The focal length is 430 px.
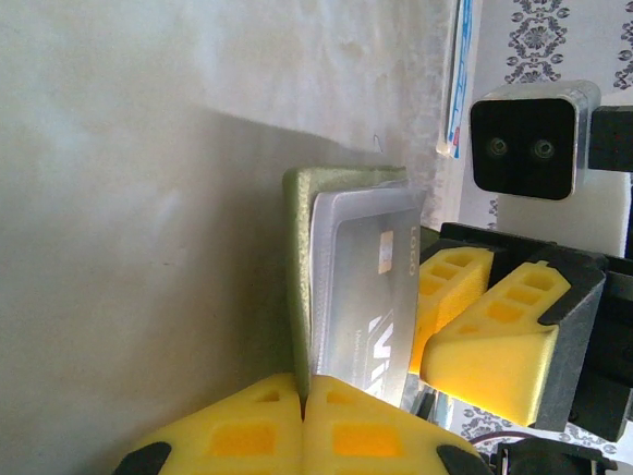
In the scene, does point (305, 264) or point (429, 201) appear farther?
point (429, 201)

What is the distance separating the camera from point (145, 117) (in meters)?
0.064

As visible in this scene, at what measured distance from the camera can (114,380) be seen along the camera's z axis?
0.210 feet

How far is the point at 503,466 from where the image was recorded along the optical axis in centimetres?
35.5

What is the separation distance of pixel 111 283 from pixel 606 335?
178mm

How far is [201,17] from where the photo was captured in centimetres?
7.4

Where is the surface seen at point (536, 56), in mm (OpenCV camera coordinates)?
(307, -253, 609)

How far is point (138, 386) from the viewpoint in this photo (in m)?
0.069

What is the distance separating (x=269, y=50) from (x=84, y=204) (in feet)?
0.191

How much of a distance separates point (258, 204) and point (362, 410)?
49 mm

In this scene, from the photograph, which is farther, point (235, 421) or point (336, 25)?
point (336, 25)

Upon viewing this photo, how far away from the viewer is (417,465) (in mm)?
59

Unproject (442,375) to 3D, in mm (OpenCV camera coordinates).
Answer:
(39, 42, 132)

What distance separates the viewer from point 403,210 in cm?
12.0

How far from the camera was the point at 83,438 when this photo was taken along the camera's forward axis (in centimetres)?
6.0

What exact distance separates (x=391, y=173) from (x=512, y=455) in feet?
1.132

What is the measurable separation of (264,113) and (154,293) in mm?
48

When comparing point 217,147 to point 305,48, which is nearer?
point 217,147

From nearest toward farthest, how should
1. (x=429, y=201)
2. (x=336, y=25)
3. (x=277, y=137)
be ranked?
(x=277, y=137) → (x=336, y=25) → (x=429, y=201)

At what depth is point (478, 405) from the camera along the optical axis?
0.132 m

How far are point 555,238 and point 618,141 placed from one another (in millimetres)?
49

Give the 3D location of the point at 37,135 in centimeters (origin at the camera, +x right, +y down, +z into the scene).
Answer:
(-3.3, -1.2, 4.9)

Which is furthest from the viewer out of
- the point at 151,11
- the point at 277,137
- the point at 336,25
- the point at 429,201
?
the point at 429,201
